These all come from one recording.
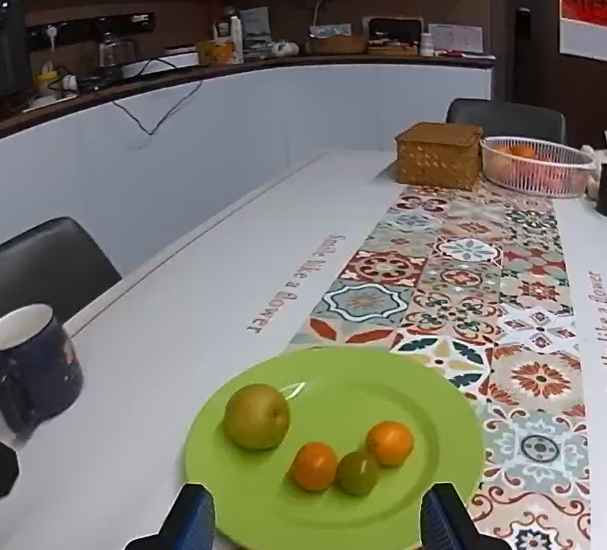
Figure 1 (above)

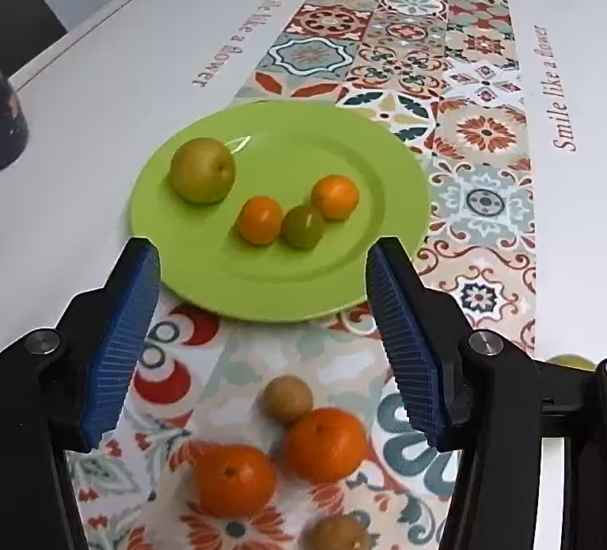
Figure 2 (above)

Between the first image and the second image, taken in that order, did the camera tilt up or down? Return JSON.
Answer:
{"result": "down"}
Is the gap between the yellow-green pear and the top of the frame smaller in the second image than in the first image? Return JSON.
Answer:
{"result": "yes"}
